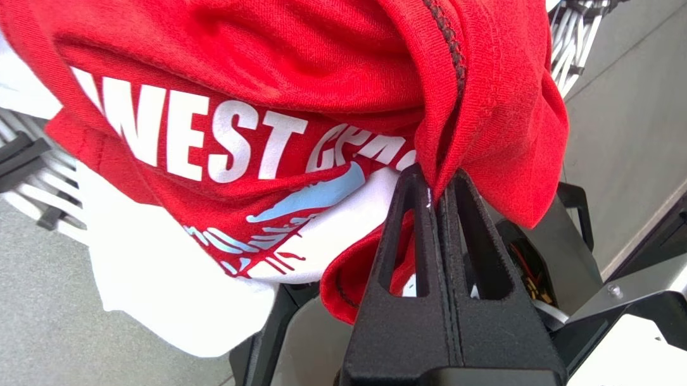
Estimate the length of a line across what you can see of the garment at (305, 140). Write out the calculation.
Actual size ≈ 19.4 cm
Opposite edges: (56, 140), (565, 140)
Size in the image = 565 - 56 = 509 px
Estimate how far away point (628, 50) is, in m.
0.916
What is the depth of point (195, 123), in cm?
11.8
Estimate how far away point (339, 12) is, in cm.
9.9
